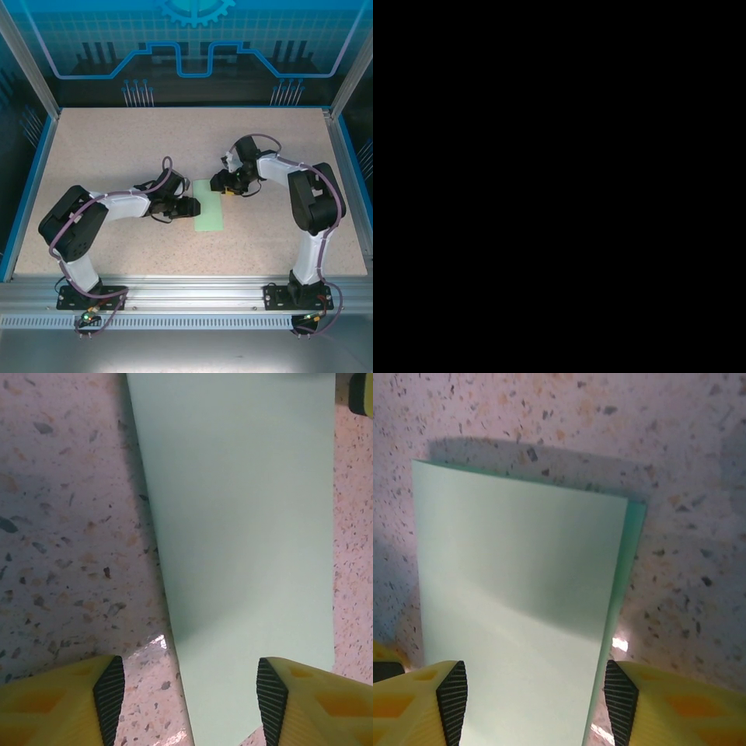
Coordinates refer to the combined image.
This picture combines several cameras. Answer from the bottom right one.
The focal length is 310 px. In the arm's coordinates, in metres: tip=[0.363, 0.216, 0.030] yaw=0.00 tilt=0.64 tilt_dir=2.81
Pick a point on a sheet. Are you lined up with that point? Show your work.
Sheet: at (515, 583)
Where the gripper would land if it went straight down: (570, 645)
Gap right in the image: about -0.024 m
Gap up in the image: about 0.019 m
Image right, in the arm's axes = (cos(yaw), sin(yaw)) = (cos(0.00), sin(0.00)) = (1.000, 0.000)
Image up, in the arm's axes = (-sin(yaw), cos(yaw)) = (0.000, 1.000)
Move = gap right * image right + gap up * image up = -0.024 * (1.000, 0.000) + 0.019 * (0.000, 1.000) = (-0.024, 0.019) m
Target = tip + move = (0.363, 0.216) + (-0.024, 0.019) = (0.339, 0.235) m
Length of the move = sqrt((-0.024)^2 + 0.019^2) = 0.031 m
Lined up (within 0.02 m)? 0.031 >= 0.02, so no
